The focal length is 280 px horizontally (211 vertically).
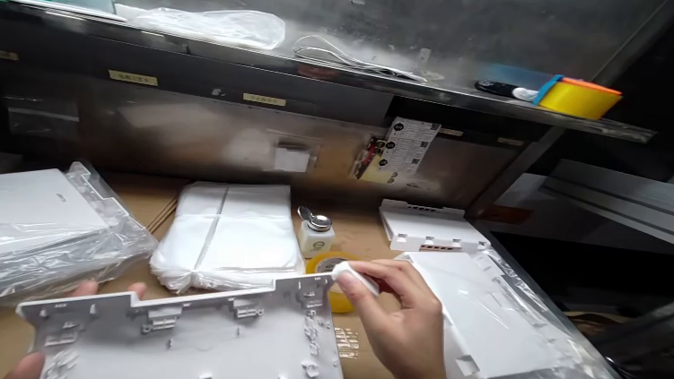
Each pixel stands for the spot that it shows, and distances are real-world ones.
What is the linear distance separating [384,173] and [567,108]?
13.37 inches

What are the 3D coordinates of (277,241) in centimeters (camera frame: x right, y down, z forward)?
(-10.4, 11.9, 48.3)

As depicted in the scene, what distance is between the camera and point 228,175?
636 millimetres

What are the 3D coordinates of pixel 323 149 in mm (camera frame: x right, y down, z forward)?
(-31, -115, 614)

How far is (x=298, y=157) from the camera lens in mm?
593

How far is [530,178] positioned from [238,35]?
89.9cm

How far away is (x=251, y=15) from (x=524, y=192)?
0.923 metres

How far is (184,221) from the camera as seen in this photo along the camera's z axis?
47.4 cm

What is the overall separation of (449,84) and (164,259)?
0.609m

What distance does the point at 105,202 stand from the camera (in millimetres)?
415

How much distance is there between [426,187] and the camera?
709mm

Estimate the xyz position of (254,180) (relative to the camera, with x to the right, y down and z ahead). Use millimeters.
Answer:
(-192, -27, 644)

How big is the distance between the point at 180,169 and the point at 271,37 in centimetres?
43.3

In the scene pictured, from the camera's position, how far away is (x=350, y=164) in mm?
643

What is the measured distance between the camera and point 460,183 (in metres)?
0.728

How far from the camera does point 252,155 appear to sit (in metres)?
0.644

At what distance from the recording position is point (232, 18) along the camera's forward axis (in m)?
0.346

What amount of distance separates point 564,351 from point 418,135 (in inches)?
19.61
